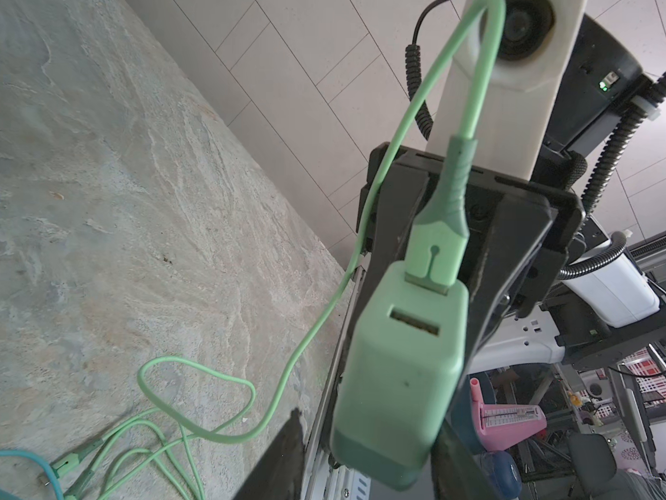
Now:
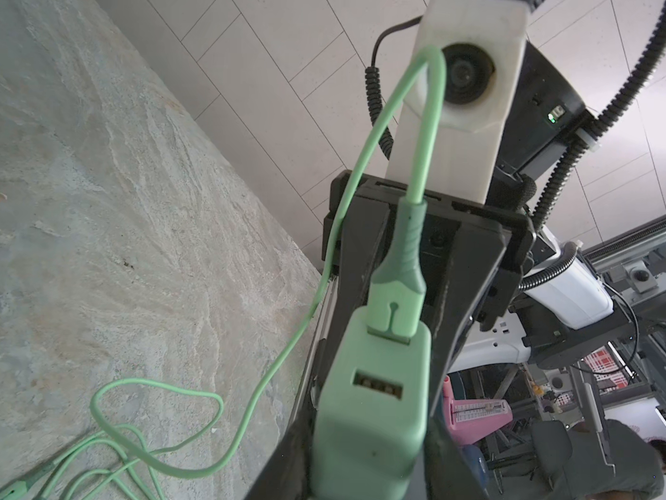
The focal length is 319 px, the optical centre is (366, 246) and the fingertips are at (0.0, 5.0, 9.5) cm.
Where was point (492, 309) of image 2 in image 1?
[530, 293]
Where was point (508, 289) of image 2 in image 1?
[550, 272]
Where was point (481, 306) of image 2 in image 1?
[519, 287]
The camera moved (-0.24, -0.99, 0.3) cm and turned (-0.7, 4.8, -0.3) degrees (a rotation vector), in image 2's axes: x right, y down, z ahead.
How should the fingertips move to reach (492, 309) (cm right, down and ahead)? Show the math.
Same point in image 1: (530, 293)
Lens distortion: small
With the camera's turn undone = (530, 293) rotated by (0.7, -4.8, 0.3) degrees = (497, 288)
Disparity in y = 288 - 309 = -21 px
Pixels from centre = 288 - 246 = 42 px
Depth = (focal length × move down - pixels from centre × move ahead) / disparity = (319 × (-0.99) - 42 × 0.3) / (-21) = (-315.81 - 12.6) / (-21) = -328.41 / (-21) = 15.6 cm
Right of the camera ≈ 6.2 cm
Down from the camera ≈ 2.9 cm
From the fingertips = (right, down, depth) - fingertips = (6.2, 2.9, 15.6) - (0.0, 5.0, 9.5) = (6.2, -2.1, 6.1) cm
If I closed now, would that point be between the fingertips? no
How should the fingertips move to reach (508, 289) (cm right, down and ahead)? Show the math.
Same point in image 1: (550, 272)
Lens distortion: small
With the camera's turn undone = (550, 272) rotated by (0.7, -4.8, 0.3) degrees = (516, 268)
Disparity in y = 268 - 289 = -21 px
Pixels from centre = 268 - 246 = 22 px
Depth = (focal length × move down - pixels from centre × move ahead) / disparity = (319 × (-0.99) - 22 × 0.3) / (-21) = (-315.81 - 6.6) / (-21) = -322.41 / (-21) = 15.4 cm
Right of the camera = (x - centre x) × depth / focal length = (508 - 366) × 15.4 / 319 = 6.9 cm
Down from the camera = (y - centre y) × depth / focal length = (289 - 246) × 15.4 / 319 = 2.1 cm
From the fingertips = (right, down, depth) - fingertips = (6.9, 2.1, 15.4) - (0.0, 5.0, 9.5) = (6.9, -2.9, 5.9) cm
If I closed now, would that point be between the fingertips? no
